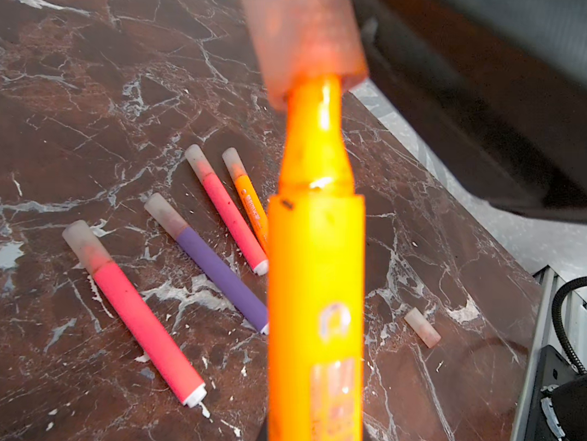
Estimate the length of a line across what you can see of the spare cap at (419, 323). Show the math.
Actual size ~ 3.8 cm
Endpoints: (409, 312), (436, 343)
Size in the image = sqrt((436 - 409)**2 + (343 - 312)**2) = 41 px
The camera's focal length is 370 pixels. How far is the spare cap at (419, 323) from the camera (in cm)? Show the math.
Depth = focal length * actual size / size in the image = 370 * 3.8 / 41 = 34.3 cm
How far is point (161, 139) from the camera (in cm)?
34.6
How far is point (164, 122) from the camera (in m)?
0.362
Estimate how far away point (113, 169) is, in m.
0.296
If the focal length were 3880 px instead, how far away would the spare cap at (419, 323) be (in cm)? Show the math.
Depth = focal length * actual size / size in the image = 3880 * 3.8 / 41 = 359.6 cm
